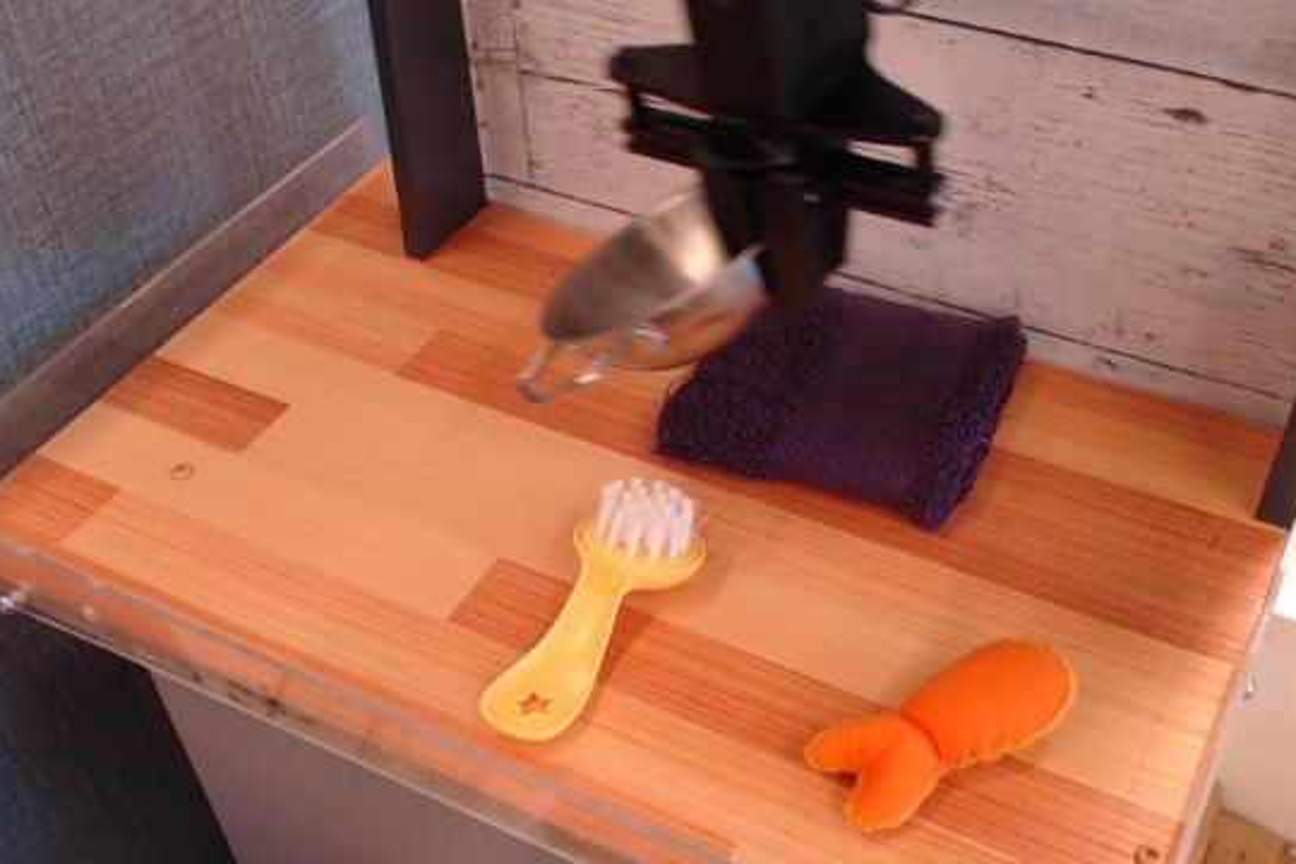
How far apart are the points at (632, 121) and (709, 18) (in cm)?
6.1
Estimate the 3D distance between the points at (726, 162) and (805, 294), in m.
0.04
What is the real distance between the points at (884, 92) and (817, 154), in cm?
2.4
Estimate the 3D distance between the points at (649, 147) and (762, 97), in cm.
5.8
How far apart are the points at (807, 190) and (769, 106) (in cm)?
2.5
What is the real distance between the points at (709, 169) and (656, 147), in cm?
2.8
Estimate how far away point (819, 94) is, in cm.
38.7
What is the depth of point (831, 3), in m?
0.38
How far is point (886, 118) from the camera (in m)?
0.38
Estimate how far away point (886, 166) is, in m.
0.39
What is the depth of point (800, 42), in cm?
37.2
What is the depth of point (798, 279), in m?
0.42
